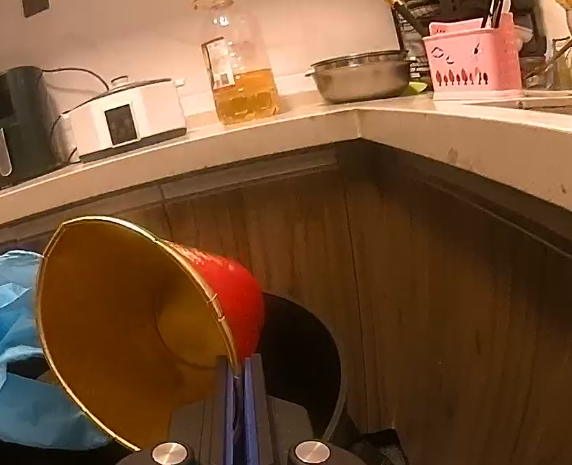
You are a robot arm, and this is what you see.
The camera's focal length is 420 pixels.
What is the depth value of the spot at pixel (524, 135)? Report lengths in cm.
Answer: 24.3 cm
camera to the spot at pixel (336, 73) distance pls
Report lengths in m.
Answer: 0.976 m
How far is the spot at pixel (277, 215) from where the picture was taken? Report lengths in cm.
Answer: 70.5 cm
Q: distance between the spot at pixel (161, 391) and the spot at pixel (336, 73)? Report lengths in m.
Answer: 0.963 m
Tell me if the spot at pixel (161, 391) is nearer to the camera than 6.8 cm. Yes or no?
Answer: no
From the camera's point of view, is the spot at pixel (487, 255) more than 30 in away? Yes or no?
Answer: no
